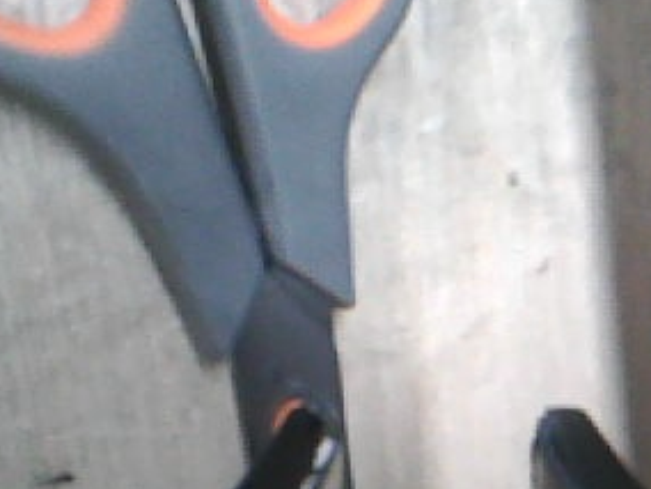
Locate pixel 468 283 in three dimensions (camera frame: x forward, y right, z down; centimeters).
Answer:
(17.9, 2.3, 0.6)

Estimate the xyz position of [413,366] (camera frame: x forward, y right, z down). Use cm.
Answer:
(17.8, 1.4, 1.9)

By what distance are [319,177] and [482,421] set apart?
50 mm

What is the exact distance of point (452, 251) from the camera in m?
0.177

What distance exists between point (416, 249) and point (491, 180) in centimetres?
1.7

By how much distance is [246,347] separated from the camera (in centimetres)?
16.6

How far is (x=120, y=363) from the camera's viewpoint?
0.163 m

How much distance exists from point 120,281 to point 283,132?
0.031 meters

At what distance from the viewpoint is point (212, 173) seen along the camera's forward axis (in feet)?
0.523

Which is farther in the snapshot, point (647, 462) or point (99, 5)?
point (647, 462)

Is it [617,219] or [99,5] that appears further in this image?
[617,219]

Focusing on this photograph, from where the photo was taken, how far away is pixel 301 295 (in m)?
0.167

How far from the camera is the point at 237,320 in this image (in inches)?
6.46

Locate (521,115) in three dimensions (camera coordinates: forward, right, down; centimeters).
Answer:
(17.8, 3.1, -2.1)

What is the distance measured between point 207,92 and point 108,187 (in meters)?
0.019

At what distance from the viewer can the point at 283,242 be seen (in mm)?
163

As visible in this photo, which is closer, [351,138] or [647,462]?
[351,138]

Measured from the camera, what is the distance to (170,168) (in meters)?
0.157

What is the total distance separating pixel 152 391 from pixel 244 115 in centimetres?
4.1

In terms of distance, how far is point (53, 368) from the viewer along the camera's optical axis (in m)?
0.161

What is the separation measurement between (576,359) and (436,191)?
40mm
